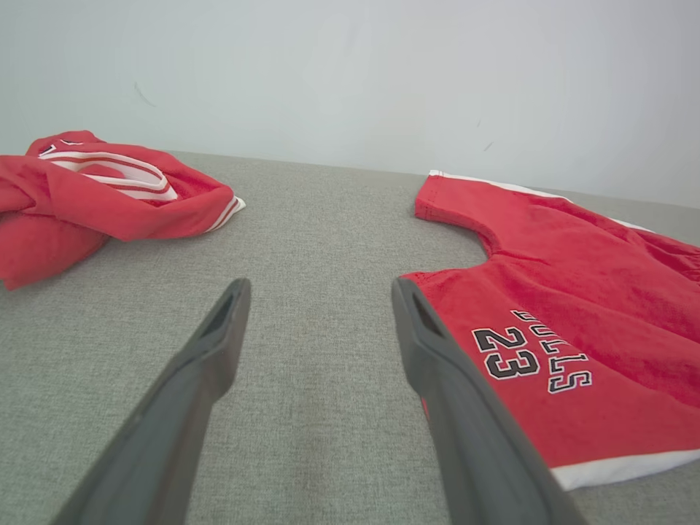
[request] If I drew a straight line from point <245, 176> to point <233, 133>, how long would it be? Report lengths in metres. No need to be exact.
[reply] 0.23 metres
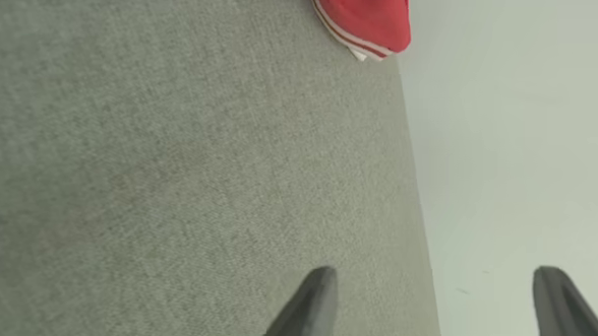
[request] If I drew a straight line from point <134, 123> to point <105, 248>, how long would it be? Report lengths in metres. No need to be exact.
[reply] 0.03 metres
